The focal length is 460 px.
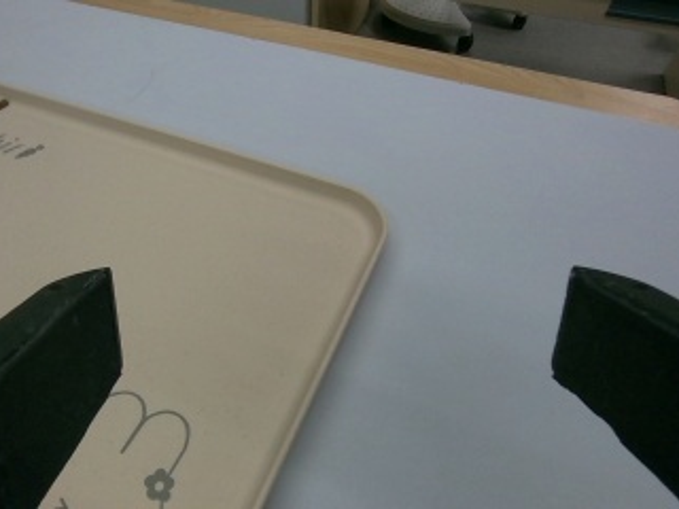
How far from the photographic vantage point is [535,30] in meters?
1.860

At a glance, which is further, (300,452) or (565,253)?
(565,253)

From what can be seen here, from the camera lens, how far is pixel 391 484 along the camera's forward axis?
18.4 cm

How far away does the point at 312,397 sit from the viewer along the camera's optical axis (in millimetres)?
204

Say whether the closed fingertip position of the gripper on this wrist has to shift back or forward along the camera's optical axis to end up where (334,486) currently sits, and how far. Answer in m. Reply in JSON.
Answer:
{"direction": "forward", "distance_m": 0.069}

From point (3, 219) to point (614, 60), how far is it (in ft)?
6.560

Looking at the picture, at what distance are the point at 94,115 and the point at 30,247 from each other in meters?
0.124

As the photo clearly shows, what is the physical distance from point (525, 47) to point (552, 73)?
0.184m

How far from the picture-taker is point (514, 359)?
0.227 meters

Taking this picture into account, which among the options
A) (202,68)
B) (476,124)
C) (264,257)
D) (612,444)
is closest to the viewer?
(612,444)

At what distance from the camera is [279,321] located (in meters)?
0.227

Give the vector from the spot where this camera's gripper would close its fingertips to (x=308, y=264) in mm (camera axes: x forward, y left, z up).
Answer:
(139, 15, 1)

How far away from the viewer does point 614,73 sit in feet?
5.475

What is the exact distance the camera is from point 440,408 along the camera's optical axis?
0.680 feet

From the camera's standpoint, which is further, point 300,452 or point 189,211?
point 189,211

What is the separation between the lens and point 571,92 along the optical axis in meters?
0.441

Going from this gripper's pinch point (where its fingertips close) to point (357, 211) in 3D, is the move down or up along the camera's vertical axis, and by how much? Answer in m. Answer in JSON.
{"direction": "up", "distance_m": 0.032}

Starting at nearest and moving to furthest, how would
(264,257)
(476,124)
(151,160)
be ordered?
(264,257), (151,160), (476,124)

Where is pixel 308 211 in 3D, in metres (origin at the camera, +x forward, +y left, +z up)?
(0.279, 0.019, 0.026)

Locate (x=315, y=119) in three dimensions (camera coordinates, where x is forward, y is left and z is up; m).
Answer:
(0.349, 0.019, 0.102)

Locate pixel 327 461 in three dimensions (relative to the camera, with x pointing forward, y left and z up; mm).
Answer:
(187, 5, -84)

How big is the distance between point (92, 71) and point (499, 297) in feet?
1.223

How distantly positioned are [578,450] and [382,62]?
1.243 ft

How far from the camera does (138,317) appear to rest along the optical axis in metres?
0.221

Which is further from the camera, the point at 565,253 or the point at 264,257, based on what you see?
the point at 565,253

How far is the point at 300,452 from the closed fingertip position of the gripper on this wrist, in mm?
107
